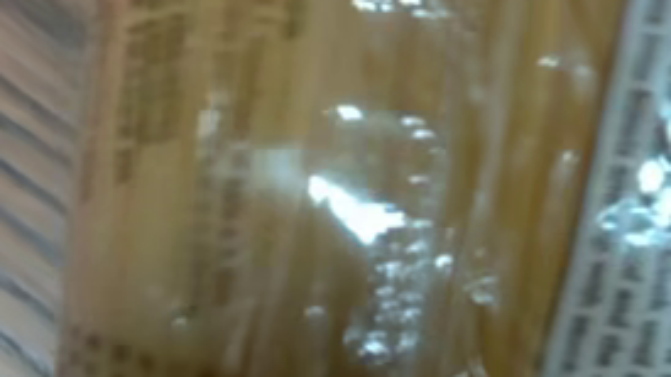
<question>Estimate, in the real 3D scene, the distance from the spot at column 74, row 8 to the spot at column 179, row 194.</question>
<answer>Approx. 4.4 cm</answer>
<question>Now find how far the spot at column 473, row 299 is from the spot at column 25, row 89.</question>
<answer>Approx. 6.2 cm</answer>
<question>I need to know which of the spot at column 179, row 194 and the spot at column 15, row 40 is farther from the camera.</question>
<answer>The spot at column 15, row 40</answer>
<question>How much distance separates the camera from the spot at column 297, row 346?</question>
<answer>Approx. 6.0 cm</answer>
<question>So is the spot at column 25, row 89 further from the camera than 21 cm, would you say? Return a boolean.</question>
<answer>False</answer>
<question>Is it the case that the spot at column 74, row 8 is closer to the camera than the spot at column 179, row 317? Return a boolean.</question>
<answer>False</answer>
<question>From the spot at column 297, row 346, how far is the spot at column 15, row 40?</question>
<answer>Approx. 5.7 cm</answer>
